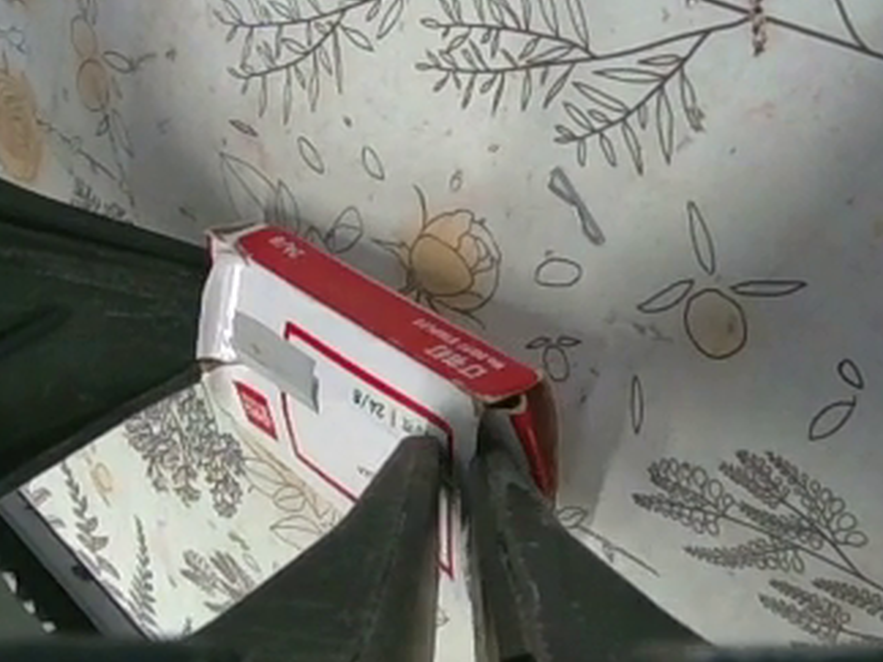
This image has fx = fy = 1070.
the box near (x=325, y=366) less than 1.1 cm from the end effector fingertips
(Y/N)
N
